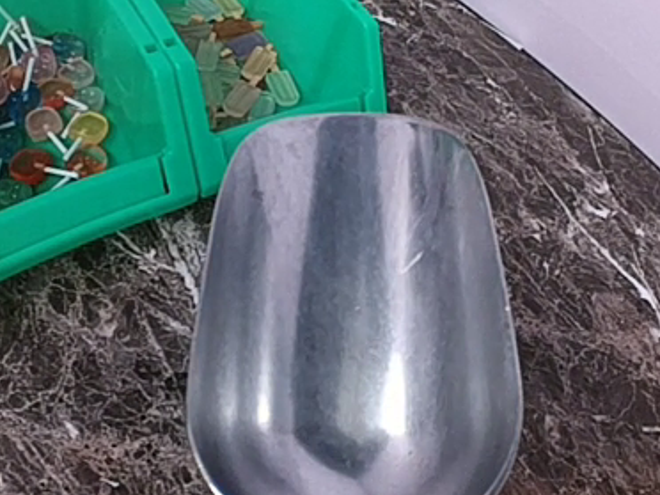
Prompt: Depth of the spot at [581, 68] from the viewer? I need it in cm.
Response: It's 49.3cm away.

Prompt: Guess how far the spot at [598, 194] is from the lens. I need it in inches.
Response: About 16.5in from the camera.

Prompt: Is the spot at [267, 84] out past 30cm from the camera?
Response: yes

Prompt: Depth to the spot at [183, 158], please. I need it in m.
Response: It's 0.280m away.

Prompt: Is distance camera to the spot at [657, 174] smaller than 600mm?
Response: yes

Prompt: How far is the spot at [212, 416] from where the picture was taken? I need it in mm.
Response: It's roughly 97mm from the lens.

